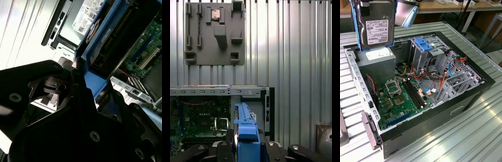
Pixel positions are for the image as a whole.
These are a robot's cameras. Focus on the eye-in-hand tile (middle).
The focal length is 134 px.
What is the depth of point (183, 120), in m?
0.456
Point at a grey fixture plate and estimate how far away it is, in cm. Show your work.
Position in the image: (206, 51)
Endpoints: (185, 33), (244, 33)
Size in pixels = 244 − 185 = 59 px
Physical size ≈ 20.6 cm
Depth = focal length × physical size / size in pixels = 134 × 20.6 / 59 = 46.8 cm
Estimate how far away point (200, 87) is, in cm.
33.2
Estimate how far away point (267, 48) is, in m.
0.483
